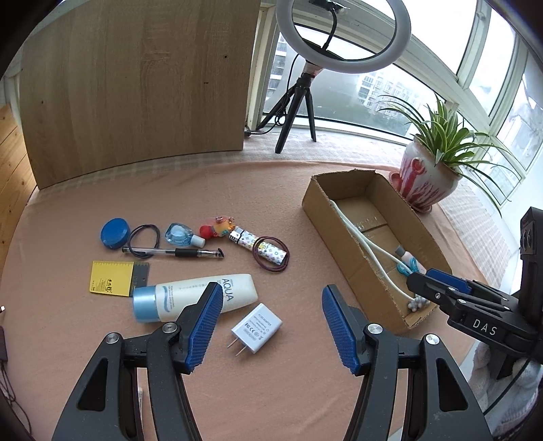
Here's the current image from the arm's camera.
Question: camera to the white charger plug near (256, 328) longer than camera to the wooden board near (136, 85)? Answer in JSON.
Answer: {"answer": false}

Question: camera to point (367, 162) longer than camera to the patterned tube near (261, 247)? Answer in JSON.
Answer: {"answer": true}

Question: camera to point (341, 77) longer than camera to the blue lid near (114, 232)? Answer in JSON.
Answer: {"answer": true}

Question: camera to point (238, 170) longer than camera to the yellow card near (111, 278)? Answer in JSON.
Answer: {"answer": true}

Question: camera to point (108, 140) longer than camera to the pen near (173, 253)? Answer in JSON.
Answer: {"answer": true}

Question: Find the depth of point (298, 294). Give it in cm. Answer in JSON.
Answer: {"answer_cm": 25.9}

